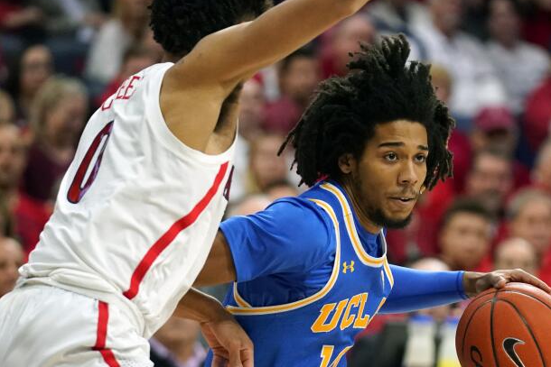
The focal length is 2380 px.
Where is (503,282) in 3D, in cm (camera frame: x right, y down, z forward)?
(74, 32, 772)

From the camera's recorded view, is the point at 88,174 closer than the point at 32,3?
Yes

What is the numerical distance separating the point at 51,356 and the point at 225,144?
2.66ft

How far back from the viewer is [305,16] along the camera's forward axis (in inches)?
222

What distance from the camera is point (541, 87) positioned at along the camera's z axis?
2120cm

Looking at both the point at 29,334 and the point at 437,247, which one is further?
the point at 437,247

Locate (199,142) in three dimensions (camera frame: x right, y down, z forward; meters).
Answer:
(-0.19, -0.10, 5.92)

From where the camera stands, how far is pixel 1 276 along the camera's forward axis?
11993 millimetres

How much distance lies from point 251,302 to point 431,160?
0.91m

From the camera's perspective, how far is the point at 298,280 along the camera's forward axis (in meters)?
6.94

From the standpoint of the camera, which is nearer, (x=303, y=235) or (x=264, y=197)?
(x=303, y=235)

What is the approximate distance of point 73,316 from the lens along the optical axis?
5.65m

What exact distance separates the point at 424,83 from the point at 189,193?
5.99ft

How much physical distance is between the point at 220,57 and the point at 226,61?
2 cm

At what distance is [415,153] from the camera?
7.31 m

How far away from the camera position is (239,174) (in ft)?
52.3

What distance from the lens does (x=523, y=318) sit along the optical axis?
7502 millimetres

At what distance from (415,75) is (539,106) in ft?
43.3

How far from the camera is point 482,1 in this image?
22.3 m

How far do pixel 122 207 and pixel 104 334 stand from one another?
349mm

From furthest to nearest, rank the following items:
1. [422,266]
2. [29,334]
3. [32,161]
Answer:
1. [32,161]
2. [422,266]
3. [29,334]

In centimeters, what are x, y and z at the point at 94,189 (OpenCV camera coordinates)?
(-45, 2, 592)

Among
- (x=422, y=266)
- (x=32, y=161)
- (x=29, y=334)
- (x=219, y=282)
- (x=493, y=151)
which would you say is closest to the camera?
(x=29, y=334)
